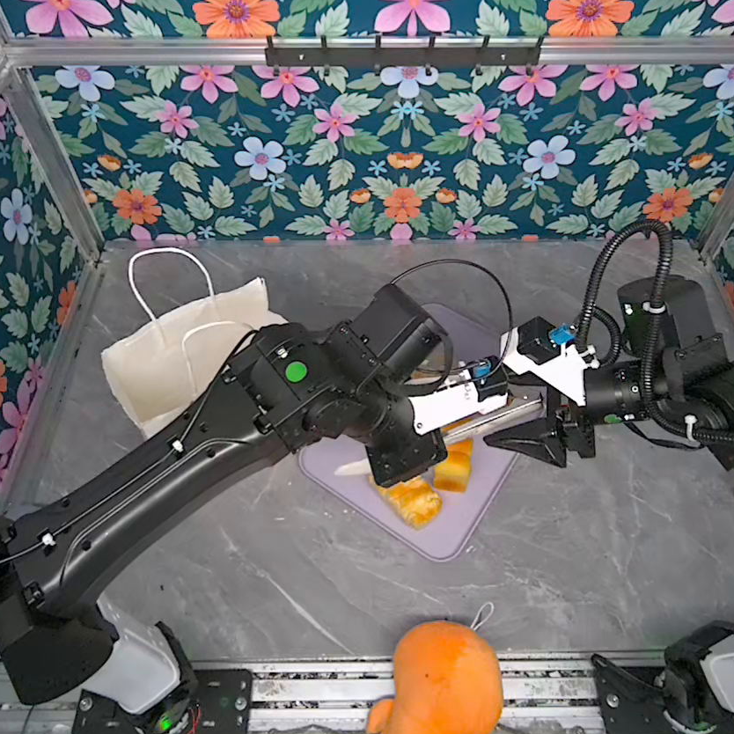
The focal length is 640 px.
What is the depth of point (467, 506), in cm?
90.7
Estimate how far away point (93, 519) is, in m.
0.413
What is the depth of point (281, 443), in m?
0.449
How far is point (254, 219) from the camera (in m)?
1.225
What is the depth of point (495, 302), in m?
1.149
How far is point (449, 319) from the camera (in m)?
1.112
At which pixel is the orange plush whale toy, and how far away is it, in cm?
(449, 693), 68.7 cm
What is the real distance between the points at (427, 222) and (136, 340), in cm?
63.3
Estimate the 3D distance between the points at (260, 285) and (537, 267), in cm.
60.0
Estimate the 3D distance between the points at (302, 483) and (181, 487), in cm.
52.6
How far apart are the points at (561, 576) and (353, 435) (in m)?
0.481
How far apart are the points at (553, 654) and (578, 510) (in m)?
0.193
